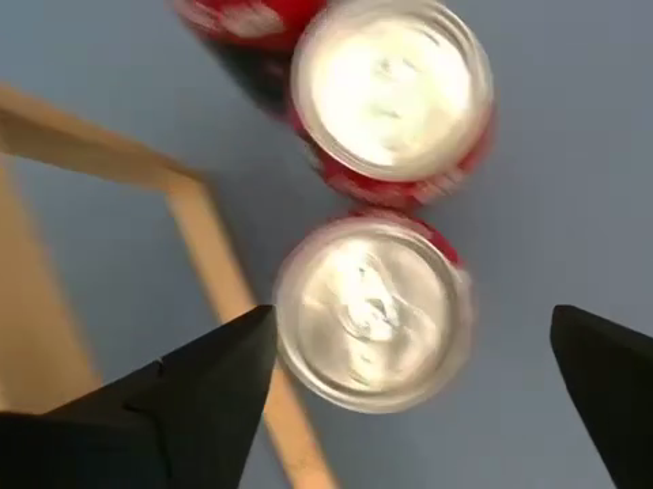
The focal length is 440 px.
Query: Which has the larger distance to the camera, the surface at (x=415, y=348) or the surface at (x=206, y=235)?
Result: surface at (x=206, y=235)
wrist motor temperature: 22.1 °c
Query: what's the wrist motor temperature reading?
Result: the wrist motor is at 22.1 °c.
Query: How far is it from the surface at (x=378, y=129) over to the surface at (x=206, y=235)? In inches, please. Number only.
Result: 6
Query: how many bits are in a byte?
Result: eight bits
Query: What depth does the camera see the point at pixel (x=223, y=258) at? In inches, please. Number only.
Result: 10
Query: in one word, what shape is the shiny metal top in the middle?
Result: round
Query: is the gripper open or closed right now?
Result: it's open
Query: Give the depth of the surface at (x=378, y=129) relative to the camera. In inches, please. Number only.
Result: 5
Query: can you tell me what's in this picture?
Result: a few red drink cans with silver tops sit on a blue-grey surface beside a light wooden frame, with dark gripper fingers at the edges.
